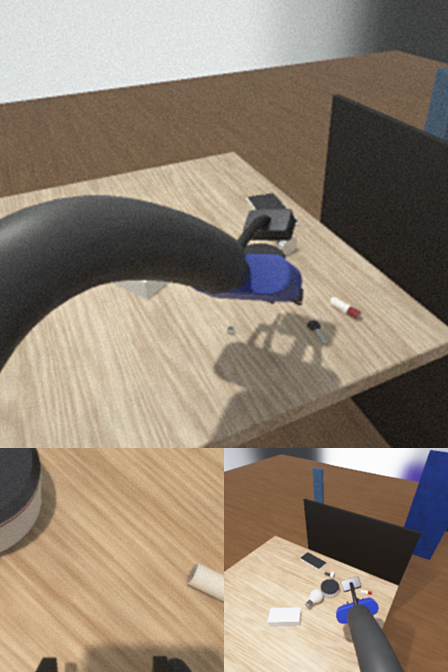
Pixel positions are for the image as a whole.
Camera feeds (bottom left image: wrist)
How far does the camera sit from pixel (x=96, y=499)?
0.203 meters
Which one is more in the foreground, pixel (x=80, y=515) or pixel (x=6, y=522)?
pixel (x=6, y=522)
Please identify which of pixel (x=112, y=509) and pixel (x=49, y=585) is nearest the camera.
pixel (x=49, y=585)
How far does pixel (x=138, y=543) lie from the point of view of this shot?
0.195 meters
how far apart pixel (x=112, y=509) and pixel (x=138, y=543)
0.029 meters
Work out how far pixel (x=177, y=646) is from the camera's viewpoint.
0.170 meters
